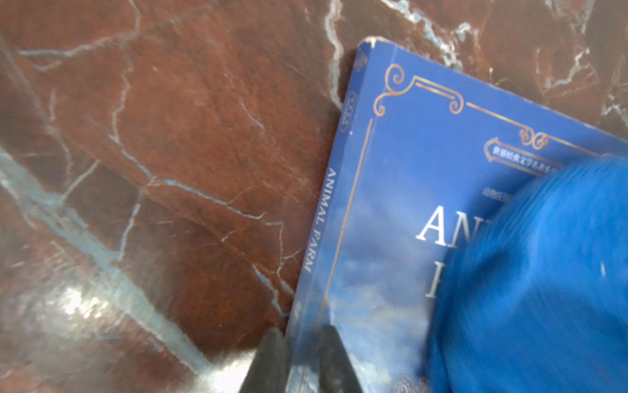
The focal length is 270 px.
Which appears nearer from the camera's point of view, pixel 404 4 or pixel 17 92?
pixel 17 92

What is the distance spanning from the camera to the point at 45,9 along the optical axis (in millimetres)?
65

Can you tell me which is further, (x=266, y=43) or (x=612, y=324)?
(x=612, y=324)

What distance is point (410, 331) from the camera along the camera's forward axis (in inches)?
4.34

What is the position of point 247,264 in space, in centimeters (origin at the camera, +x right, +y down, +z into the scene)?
(-2.3, 2.2, 9.4)

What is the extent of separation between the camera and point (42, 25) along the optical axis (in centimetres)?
6.6

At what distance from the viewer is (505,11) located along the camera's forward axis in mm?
118

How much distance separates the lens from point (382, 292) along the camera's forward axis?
10.3cm

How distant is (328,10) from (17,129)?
0.097 m

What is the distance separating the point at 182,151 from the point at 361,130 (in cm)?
5.8

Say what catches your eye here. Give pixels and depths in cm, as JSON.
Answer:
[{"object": "blue cloth", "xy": [545, 303], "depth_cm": 11.8}]

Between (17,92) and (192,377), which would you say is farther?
(192,377)

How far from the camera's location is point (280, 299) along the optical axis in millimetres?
101

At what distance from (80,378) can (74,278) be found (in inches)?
1.18

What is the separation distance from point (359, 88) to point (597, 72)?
0.144 metres

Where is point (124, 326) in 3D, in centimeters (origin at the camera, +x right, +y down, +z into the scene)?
(-6.0, 3.8, 8.3)

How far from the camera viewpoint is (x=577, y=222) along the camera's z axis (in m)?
0.115

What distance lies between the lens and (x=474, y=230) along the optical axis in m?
0.111
